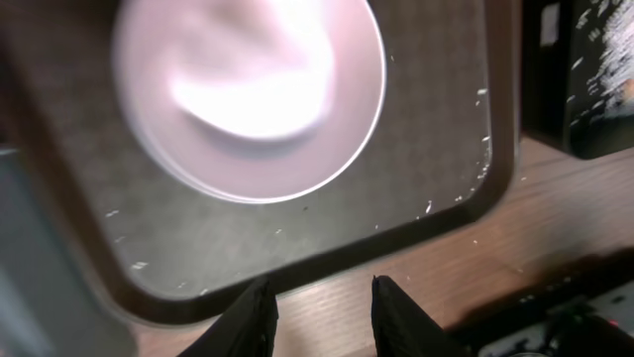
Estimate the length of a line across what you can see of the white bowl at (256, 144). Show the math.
Actual size ≈ 14.4 cm
Opposite edges: (120, 101), (381, 101)
Size in the image = 381 − 120 = 261 px
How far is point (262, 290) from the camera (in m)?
0.08
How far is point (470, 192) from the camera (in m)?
0.26
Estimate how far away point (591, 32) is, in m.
0.24
